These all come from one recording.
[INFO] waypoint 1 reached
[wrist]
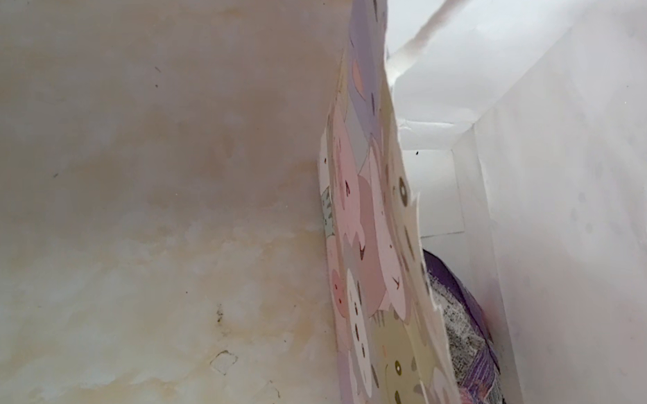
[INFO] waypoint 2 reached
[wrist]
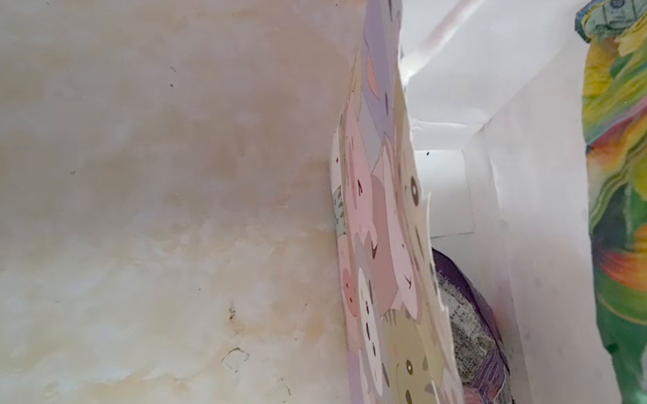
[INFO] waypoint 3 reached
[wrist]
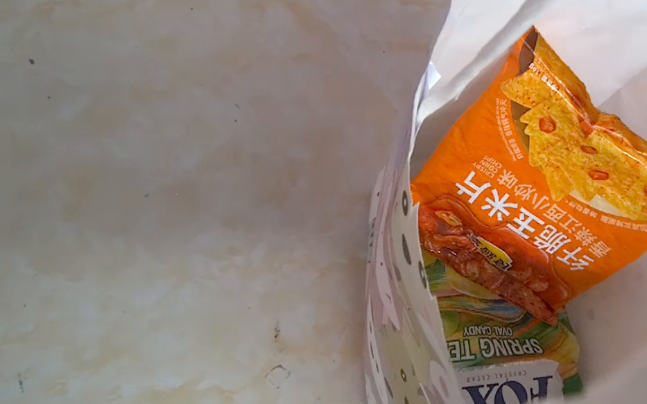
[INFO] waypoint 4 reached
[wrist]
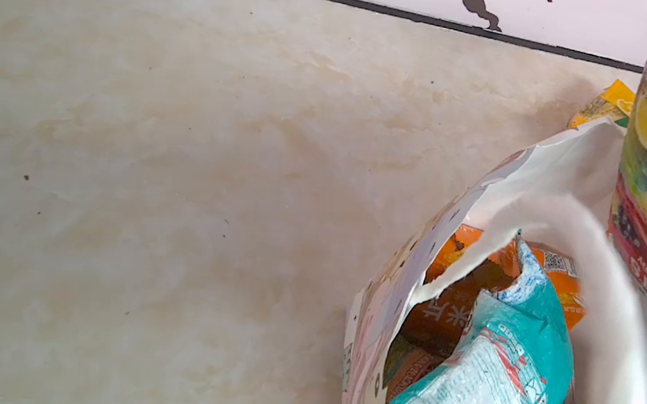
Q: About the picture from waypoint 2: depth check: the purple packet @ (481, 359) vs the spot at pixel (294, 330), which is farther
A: the spot at pixel (294, 330)
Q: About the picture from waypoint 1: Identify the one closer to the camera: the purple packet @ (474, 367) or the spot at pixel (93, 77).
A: the purple packet @ (474, 367)
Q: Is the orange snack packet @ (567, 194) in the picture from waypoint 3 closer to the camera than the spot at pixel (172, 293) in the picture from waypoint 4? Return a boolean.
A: true
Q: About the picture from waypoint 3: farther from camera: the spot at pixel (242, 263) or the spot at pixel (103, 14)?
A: the spot at pixel (103, 14)
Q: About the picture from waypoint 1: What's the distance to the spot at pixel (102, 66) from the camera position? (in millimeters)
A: 373 mm
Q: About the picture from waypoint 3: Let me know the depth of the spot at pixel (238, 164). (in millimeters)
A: 390 mm
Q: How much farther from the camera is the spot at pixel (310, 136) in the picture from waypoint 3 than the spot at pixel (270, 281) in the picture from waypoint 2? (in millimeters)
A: 57 mm
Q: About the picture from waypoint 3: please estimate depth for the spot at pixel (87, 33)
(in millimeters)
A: 416 mm
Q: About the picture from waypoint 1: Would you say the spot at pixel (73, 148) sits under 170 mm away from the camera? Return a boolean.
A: false
